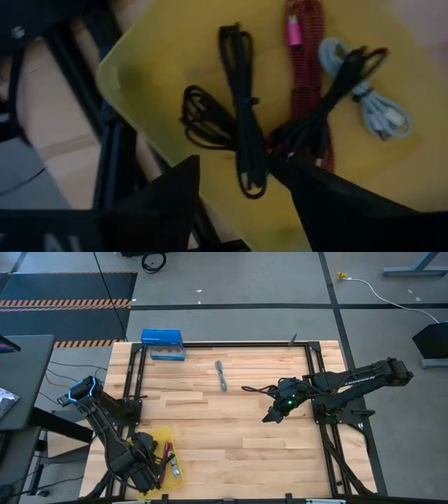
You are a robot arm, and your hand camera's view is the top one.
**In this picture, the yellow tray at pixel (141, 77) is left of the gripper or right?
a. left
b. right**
a. left

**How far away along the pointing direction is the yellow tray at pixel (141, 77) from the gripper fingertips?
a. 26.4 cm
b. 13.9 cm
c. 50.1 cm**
b. 13.9 cm

